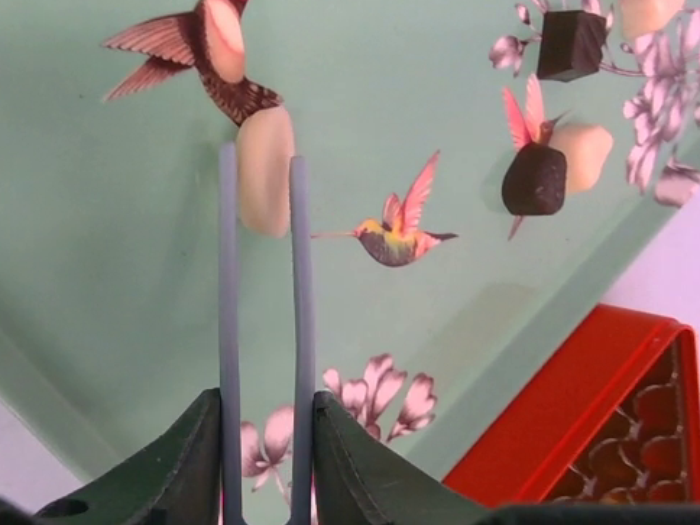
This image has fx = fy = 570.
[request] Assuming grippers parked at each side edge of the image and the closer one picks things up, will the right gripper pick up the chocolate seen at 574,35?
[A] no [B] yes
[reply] B
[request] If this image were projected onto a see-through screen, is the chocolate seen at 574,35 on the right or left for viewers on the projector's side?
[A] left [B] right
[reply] B
